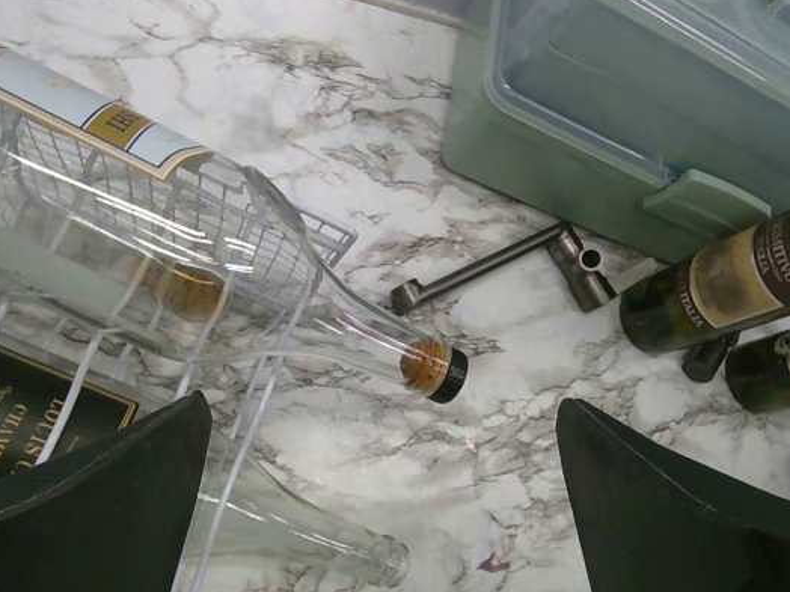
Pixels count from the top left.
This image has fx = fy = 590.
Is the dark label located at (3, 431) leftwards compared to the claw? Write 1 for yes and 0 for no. 1
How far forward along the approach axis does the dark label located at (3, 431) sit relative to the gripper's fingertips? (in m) 0.054 metres
